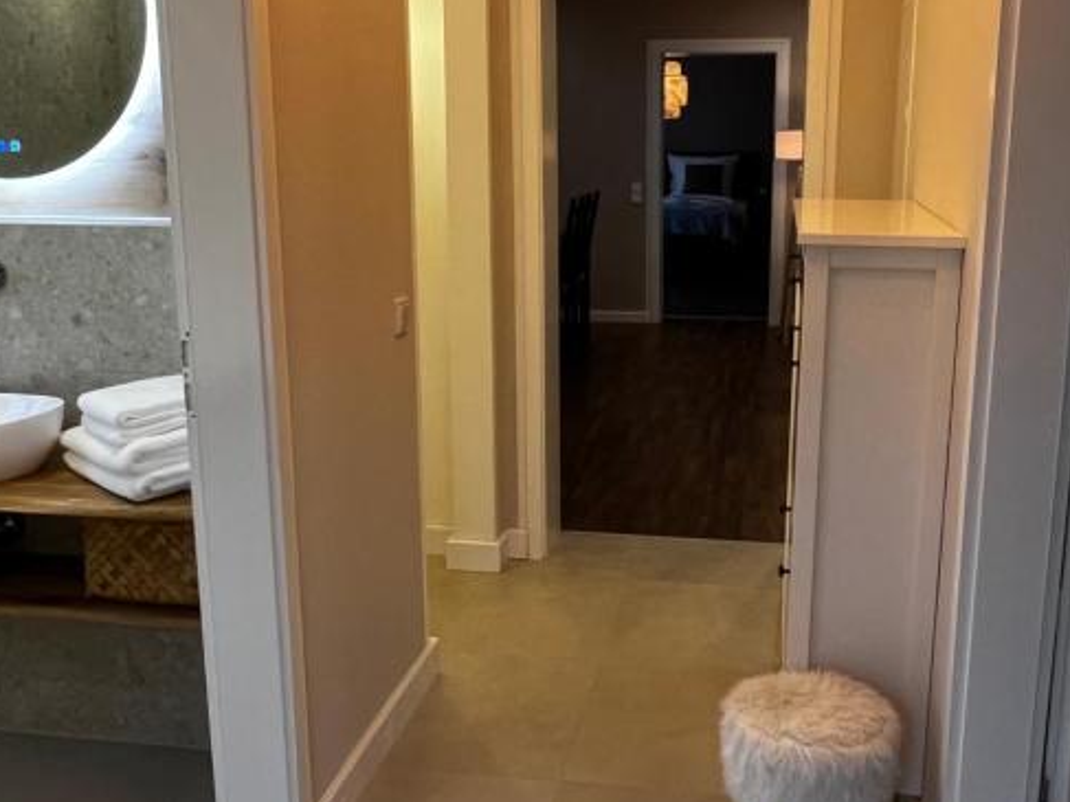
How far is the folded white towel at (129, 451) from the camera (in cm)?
227.3
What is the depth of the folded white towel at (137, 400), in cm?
231.6
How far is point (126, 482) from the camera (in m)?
2.268
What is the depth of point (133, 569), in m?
2.373
